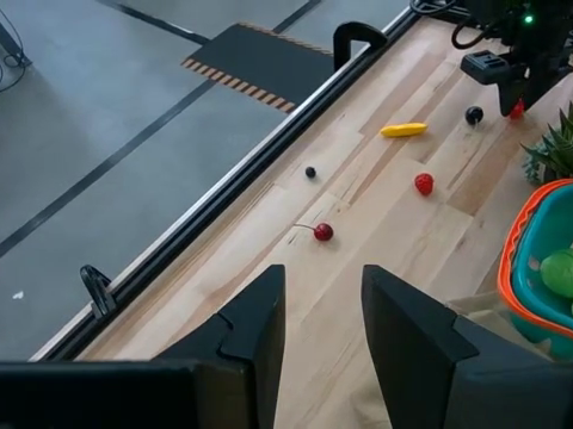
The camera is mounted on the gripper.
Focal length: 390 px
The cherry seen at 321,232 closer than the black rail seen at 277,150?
Yep.
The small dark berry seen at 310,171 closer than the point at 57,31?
Yep.
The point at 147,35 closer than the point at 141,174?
Nope.
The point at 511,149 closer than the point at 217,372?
Nope.
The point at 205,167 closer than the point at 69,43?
Yep.
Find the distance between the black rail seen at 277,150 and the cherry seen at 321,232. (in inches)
6.4
